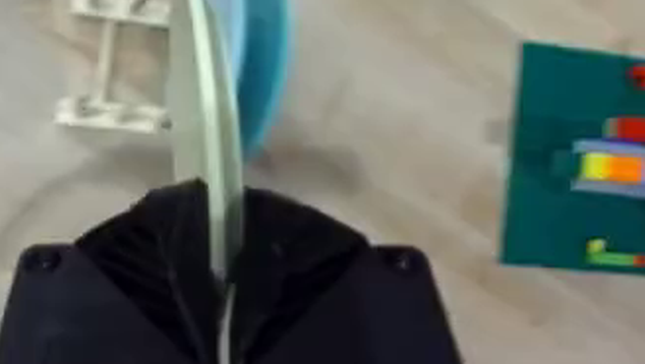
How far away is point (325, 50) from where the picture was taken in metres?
0.49

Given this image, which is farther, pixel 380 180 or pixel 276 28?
pixel 380 180

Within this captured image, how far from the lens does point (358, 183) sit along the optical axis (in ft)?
1.65

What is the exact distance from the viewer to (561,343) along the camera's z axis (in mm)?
560

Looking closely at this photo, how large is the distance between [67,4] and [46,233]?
0.476 feet

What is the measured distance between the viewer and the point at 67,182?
437mm

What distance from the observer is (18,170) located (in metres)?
0.43

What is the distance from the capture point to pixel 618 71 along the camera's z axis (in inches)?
22.29

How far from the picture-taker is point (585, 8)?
559 mm

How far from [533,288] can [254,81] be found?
285 millimetres

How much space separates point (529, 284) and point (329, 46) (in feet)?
0.74

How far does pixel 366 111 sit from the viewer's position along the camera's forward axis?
50.4cm

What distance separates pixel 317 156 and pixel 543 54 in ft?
0.61

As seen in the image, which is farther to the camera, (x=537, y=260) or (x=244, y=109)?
(x=537, y=260)

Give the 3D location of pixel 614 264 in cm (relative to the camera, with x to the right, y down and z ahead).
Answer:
(21.3, 6.0, 57.2)

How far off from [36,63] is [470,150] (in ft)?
1.00

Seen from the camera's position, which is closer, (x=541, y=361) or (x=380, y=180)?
(x=380, y=180)

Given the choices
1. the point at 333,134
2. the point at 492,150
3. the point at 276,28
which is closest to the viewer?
the point at 276,28

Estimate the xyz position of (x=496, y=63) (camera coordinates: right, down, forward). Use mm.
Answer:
(122, -85, 536)

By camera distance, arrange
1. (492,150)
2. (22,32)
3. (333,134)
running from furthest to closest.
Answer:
1. (492,150)
2. (333,134)
3. (22,32)

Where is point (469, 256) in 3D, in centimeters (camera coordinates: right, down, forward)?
(10.1, 5.3, 53.3)

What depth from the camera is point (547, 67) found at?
0.55 meters

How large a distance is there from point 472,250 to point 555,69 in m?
0.14
